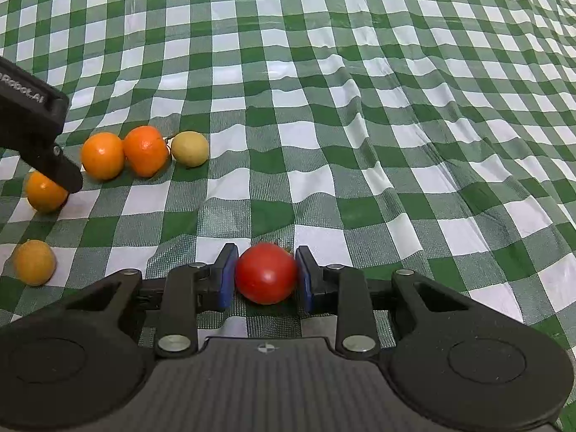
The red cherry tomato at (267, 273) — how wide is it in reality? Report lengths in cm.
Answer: I'd estimate 2.6 centimeters.
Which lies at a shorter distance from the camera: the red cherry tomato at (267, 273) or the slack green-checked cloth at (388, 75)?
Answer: It looks like the red cherry tomato is nearer.
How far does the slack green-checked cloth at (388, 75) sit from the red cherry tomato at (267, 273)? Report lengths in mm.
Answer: Close to 289 millimeters.
